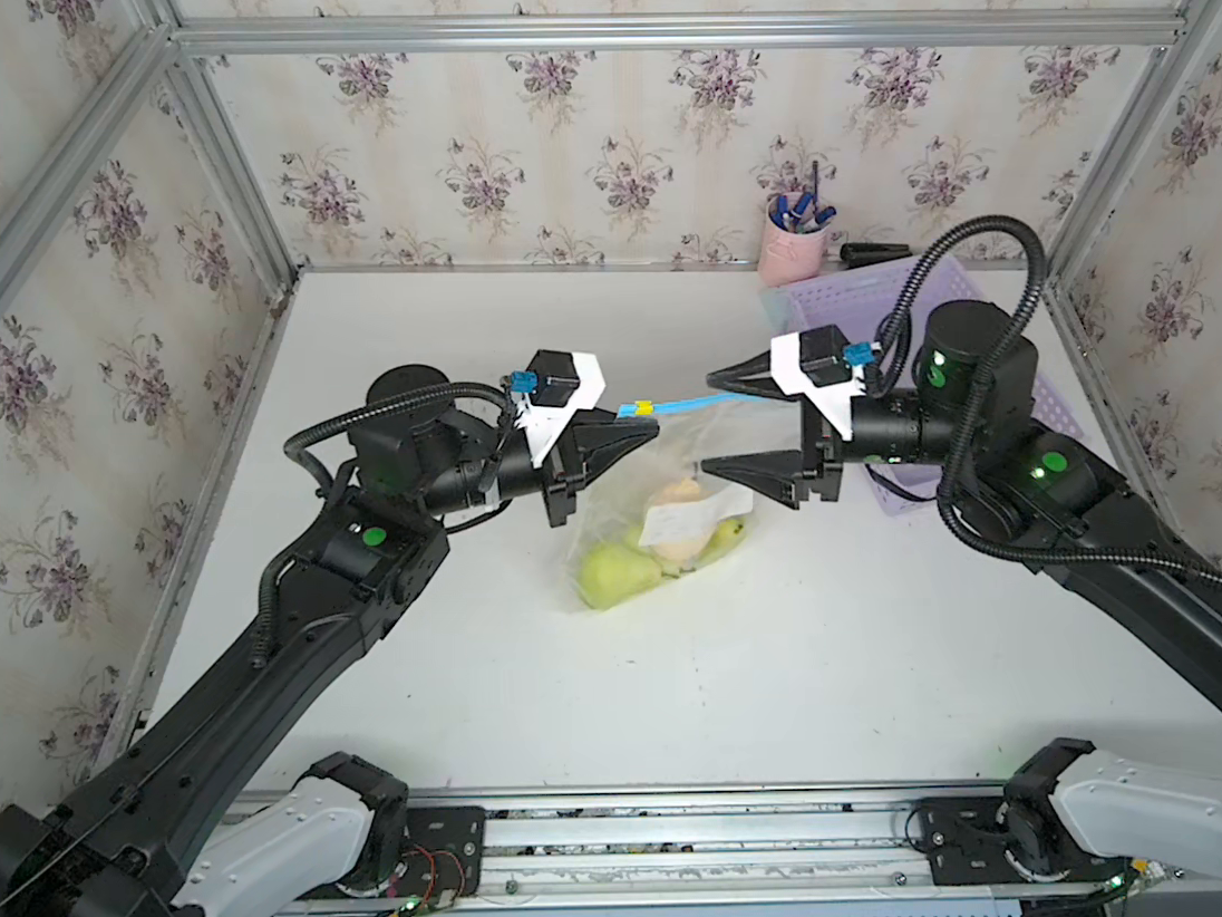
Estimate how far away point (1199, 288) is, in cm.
99.7
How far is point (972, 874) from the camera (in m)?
0.73
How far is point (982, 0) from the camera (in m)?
0.98
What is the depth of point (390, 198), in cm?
117.0
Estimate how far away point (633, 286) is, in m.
1.23
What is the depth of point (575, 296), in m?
1.23
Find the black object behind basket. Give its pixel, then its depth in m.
(854, 254), 1.244 m
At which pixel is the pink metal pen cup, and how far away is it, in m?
(784, 256), 1.150 m
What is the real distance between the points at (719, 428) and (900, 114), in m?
0.62
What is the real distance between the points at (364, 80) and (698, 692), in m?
0.83
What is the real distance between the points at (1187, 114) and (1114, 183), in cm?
14.0
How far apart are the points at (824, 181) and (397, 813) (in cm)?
92.2
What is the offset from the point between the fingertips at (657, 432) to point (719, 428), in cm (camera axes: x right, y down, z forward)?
5.4, 0.1, 3.9
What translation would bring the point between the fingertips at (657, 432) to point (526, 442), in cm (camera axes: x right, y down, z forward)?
-9.8, 0.2, -4.9
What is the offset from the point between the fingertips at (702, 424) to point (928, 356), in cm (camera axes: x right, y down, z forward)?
14.4, -5.3, -8.2
